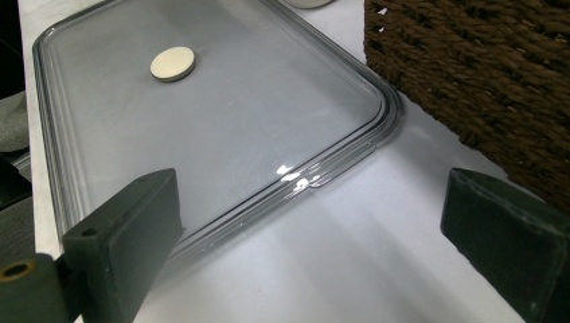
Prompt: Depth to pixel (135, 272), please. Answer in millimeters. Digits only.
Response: 65

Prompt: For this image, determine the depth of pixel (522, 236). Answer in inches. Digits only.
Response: 2.6

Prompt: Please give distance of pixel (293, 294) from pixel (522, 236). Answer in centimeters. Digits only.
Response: 8.9

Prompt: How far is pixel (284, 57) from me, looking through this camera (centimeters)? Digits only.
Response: 21.2

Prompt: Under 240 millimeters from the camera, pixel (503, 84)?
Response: Yep.

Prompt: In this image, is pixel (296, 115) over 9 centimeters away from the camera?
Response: Yep.

